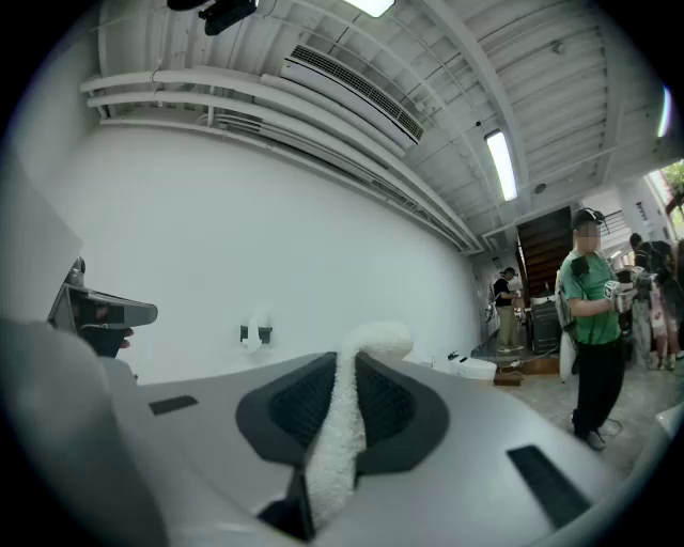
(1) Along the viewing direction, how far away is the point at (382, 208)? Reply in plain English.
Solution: That's 180.0 centimetres.
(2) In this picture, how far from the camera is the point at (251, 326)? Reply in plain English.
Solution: That's 74.3 centimetres.
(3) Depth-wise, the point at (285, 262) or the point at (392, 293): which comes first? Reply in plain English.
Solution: Pretty sure it's the point at (285, 262).
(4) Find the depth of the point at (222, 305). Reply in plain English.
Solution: 76.7 centimetres from the camera.
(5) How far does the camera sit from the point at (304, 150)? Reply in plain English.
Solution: Estimated at 122.5 centimetres.
